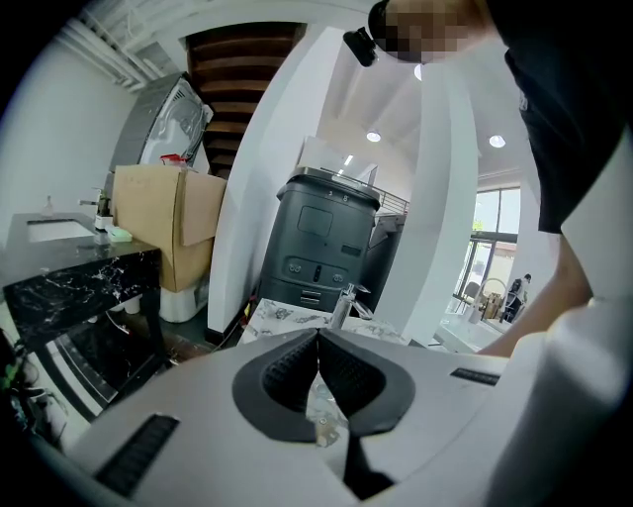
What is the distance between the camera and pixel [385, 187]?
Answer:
461.6cm.
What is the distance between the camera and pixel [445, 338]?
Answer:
51.0cm.
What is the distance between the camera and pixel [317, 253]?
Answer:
73.2cm.
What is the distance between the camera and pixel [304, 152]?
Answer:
160.1cm.
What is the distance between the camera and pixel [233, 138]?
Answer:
158.7cm.
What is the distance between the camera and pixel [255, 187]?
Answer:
69.1cm.
